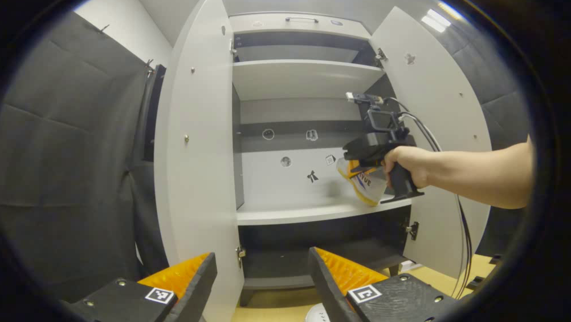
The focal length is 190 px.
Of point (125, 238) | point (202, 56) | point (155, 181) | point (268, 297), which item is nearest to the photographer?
point (155, 181)

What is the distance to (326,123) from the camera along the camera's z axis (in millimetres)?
794

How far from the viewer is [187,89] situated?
0.194 metres

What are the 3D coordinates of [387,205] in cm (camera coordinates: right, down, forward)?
(28.8, 13.7, 43.9)

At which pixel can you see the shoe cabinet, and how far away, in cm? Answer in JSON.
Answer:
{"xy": [296, 79], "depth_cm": 63.7}

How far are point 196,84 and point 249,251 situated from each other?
0.647 m

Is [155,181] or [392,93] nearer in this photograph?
[155,181]

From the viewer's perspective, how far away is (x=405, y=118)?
1.650 feet

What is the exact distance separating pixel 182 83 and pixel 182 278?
0.229m

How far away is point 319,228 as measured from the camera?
2.300 feet

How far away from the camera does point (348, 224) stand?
0.721m

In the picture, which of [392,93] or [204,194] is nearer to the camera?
[204,194]

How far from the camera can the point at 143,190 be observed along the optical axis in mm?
641

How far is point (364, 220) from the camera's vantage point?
736 millimetres

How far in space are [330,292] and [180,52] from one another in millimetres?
304

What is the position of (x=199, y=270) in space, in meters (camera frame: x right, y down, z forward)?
(-0.061, 0.092, 0.101)

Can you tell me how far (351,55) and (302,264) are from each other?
991 mm

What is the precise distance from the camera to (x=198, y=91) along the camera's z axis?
23.2 cm
